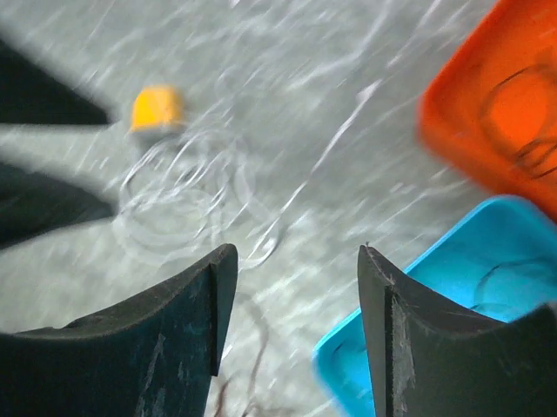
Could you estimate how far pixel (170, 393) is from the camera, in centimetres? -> 8.1 cm
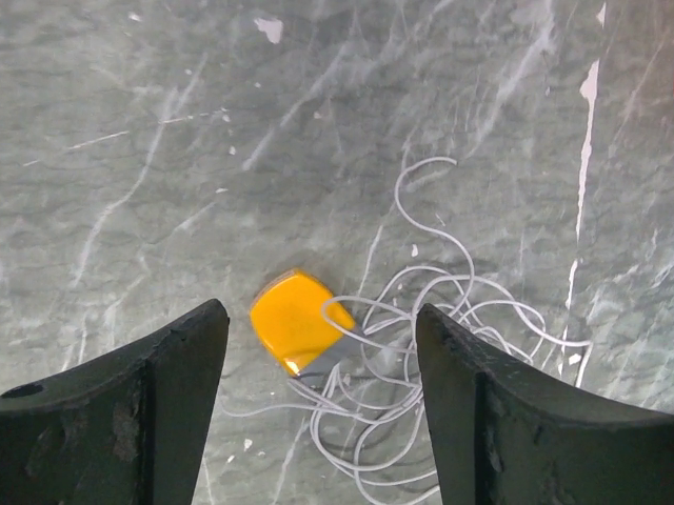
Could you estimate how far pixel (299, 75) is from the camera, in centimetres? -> 22.8 cm
